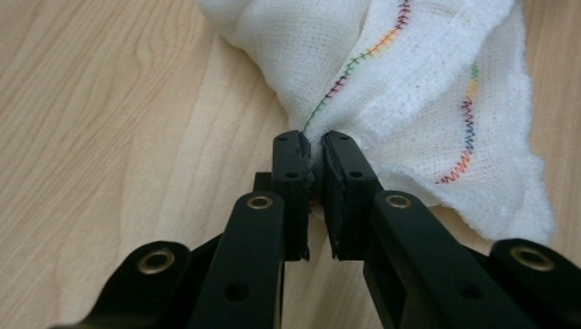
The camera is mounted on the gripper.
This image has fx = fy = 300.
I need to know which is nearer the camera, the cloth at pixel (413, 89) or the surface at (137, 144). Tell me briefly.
It looks like the cloth at pixel (413, 89) is nearer.

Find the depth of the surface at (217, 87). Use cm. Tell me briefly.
About 14 cm.

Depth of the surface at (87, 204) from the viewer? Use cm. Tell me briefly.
12 cm from the camera.

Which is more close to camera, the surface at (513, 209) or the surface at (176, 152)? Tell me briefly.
That's the surface at (513, 209).

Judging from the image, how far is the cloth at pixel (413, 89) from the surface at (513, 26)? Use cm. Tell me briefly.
roughly 7 cm

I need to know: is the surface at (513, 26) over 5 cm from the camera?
Yes.

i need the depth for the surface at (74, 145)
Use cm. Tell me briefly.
Somewhere near 13 cm.

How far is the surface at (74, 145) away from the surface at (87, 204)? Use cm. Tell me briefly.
That's roughly 3 cm.

